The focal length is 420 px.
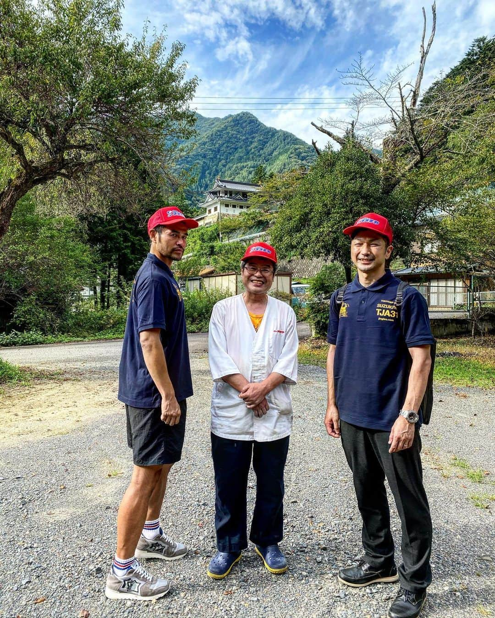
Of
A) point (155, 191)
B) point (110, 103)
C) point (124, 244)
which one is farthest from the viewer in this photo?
point (124, 244)

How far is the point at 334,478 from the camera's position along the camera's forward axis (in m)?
3.65

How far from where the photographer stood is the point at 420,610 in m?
1.99

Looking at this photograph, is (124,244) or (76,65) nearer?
(76,65)

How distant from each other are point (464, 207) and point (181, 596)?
11.6 meters

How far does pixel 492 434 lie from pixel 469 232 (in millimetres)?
7384

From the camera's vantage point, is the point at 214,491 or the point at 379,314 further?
the point at 214,491

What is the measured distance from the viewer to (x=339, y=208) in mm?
9672

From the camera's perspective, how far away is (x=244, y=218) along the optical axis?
27.9 meters

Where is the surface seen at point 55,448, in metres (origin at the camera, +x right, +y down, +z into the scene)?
(-2.01, 1.46, 4.40)

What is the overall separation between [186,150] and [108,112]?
2267 millimetres

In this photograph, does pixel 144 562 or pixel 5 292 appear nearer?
pixel 144 562

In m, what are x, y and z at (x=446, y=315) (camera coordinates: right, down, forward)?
(7.71, 0.27, 16.30)

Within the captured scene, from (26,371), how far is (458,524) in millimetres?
7864

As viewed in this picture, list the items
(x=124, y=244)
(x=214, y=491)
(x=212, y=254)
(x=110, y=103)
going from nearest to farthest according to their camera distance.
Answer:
(x=214, y=491), (x=110, y=103), (x=124, y=244), (x=212, y=254)

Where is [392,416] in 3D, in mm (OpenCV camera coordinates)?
(707, 525, 2045)

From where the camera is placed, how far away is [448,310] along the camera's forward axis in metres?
18.2

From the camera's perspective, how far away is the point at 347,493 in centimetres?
335

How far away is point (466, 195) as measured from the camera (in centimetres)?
1102

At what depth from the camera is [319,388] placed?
736 cm

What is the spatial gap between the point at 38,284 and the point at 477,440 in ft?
47.0

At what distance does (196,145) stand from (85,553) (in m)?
8.34

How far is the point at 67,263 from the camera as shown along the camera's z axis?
594 inches
